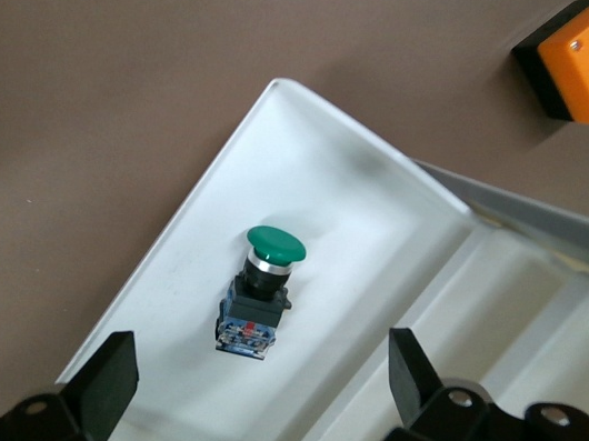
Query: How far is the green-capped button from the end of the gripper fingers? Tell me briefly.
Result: 0.09 m, roughly.
